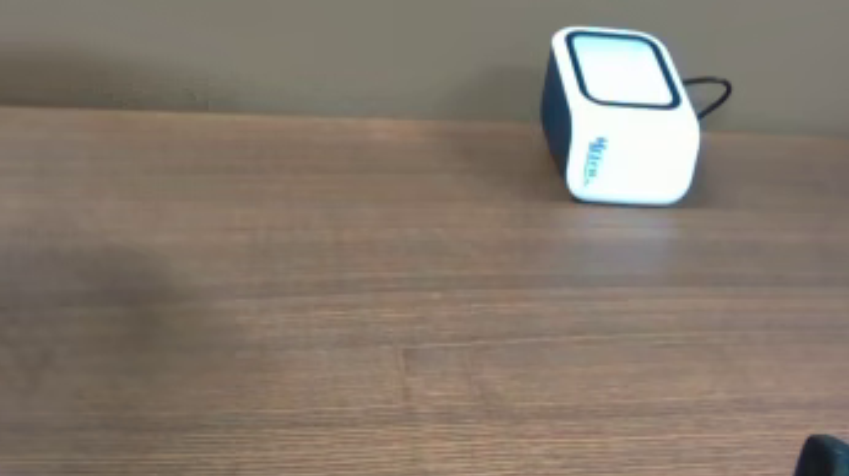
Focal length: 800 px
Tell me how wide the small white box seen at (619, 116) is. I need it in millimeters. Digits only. 107
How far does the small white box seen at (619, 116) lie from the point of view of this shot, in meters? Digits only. 0.524
